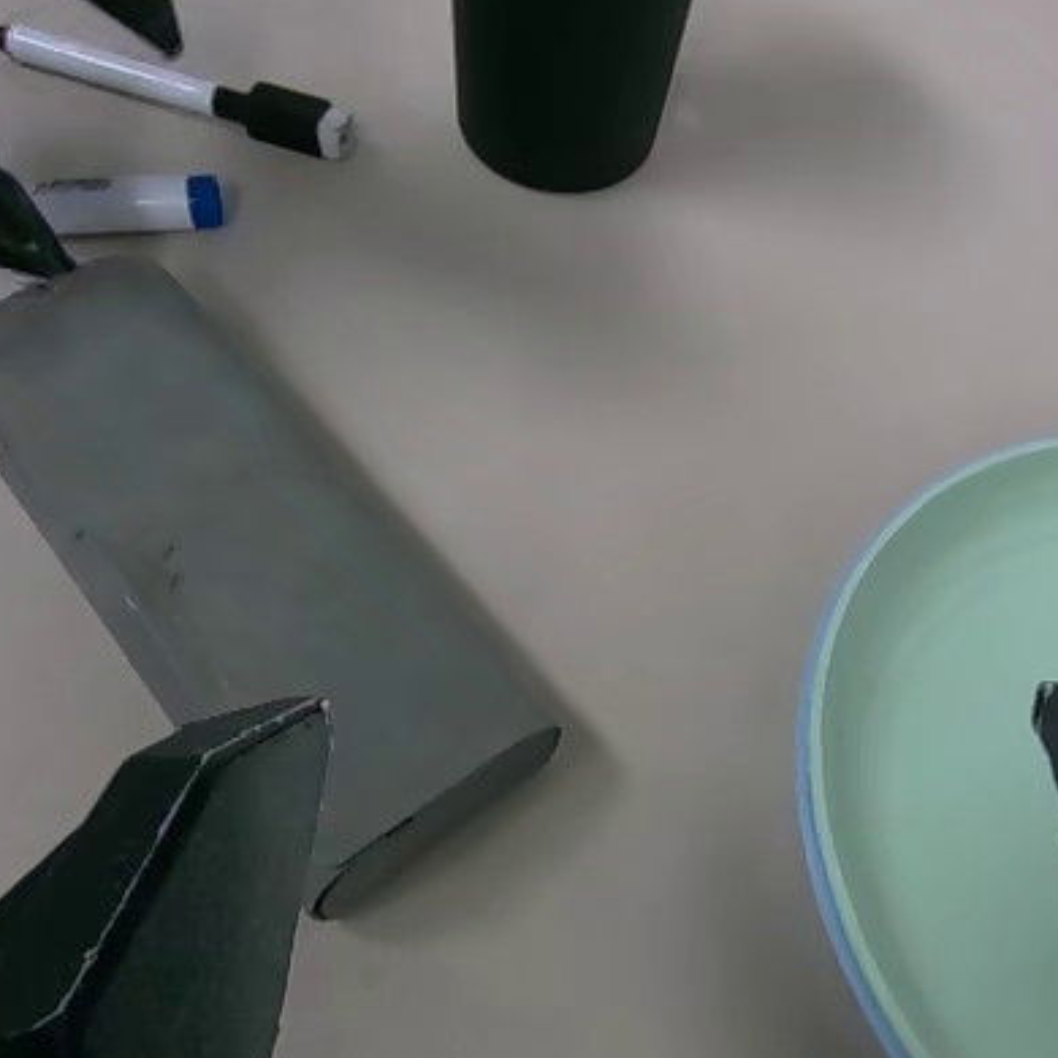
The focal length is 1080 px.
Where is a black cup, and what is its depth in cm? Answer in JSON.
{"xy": [571, 128], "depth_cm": 28.7}
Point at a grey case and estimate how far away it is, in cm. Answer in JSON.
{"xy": [253, 576], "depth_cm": 22.1}
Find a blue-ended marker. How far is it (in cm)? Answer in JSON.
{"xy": [82, 207], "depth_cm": 28.7}
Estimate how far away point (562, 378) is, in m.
0.279
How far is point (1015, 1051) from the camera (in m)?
0.199
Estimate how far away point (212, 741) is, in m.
0.083
